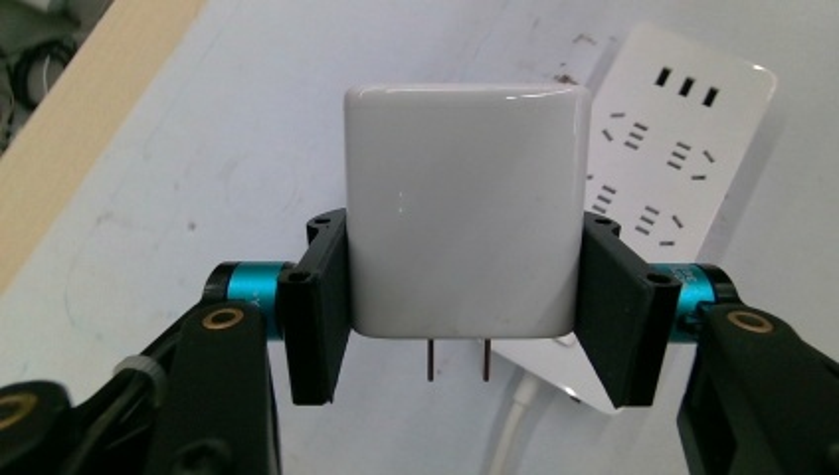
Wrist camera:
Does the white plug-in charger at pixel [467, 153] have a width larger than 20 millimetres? Yes
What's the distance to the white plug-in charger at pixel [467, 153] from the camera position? 8.8 centimetres
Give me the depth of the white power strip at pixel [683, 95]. 24.6 centimetres
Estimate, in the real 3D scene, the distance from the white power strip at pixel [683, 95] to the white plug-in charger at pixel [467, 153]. 22.3 centimetres
